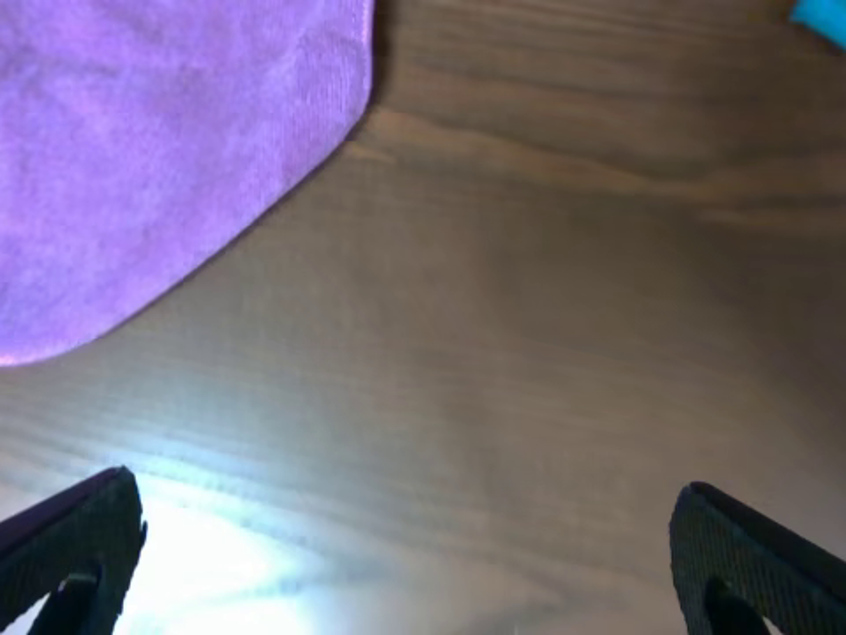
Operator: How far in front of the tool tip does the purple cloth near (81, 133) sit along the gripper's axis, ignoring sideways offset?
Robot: 0.196 meters
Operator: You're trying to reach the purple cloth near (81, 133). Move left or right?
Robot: left
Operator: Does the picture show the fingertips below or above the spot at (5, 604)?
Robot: above
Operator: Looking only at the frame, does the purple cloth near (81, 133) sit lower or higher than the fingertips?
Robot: higher
